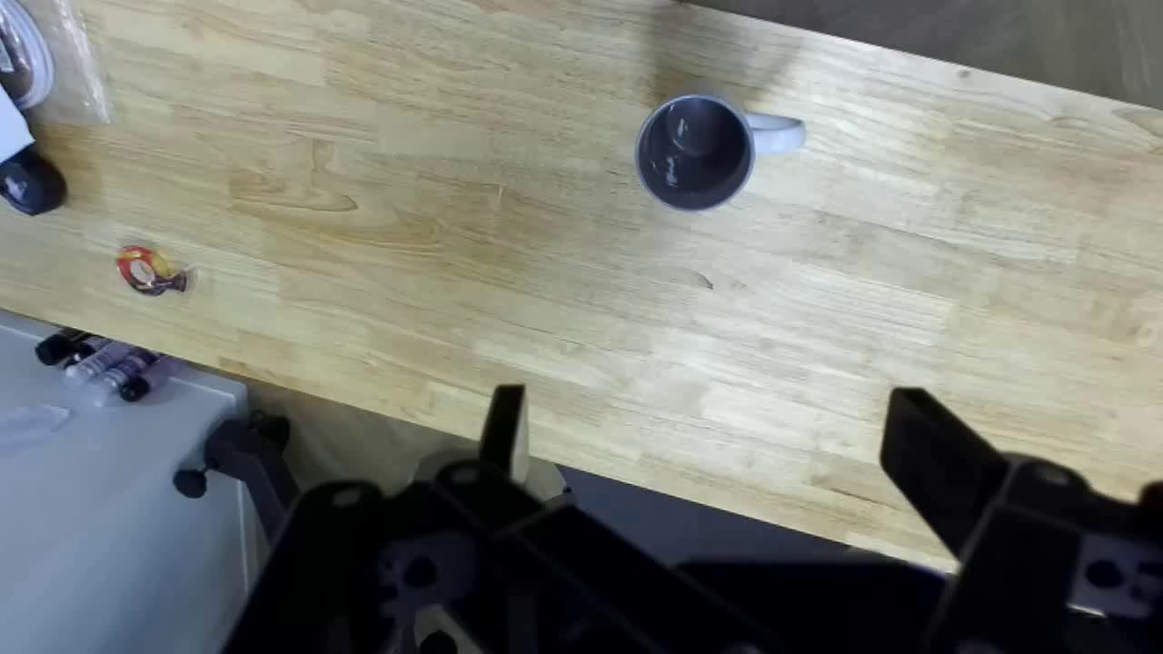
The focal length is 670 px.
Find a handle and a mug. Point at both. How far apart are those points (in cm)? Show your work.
Handle: at (781, 133), depth: about 47.8 cm
Mug: at (700, 143), depth: about 58.2 cm
Difference in the image plane: about 4.5 cm
Depth difference = 58.2 - 47.8 = 10.4 cm
Total distance = sqrt(difference in the image plane^2 + depth difference^2) = sqrt(4.5^2 + 10.4^2) = 11.3 cm
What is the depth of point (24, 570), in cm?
124.6
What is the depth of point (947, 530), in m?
0.13
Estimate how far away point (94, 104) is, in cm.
68.5
